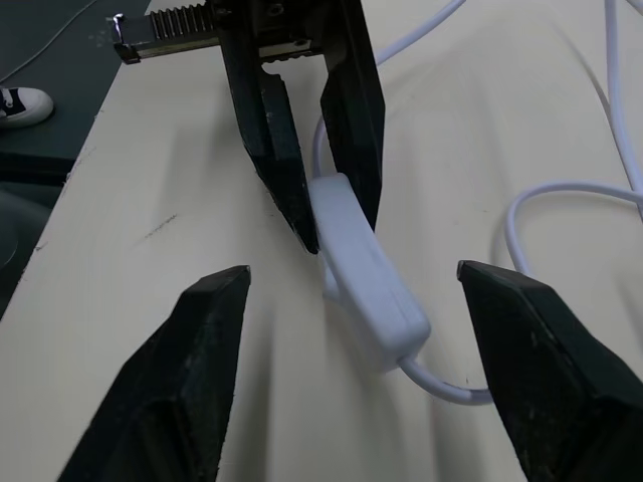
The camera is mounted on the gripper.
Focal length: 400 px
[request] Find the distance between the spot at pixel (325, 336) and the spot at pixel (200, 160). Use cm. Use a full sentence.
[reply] A straight line from the spot at pixel (325, 336) to the spot at pixel (200, 160) would be 10.1 cm long.
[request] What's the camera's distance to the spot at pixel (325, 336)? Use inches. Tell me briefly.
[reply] The depth of the spot at pixel (325, 336) is 6.0 in.
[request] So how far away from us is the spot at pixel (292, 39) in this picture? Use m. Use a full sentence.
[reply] The range from the camera to the spot at pixel (292, 39) is 0.138 m.
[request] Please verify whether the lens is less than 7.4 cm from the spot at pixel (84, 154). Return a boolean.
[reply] False
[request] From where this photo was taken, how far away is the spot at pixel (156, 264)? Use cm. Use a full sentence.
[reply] Seen from the camera, the spot at pixel (156, 264) lies at a depth of 16.1 cm.
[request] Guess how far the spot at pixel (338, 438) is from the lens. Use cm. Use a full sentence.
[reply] The estimated depth of the spot at pixel (338, 438) from the camera is 13.7 cm.
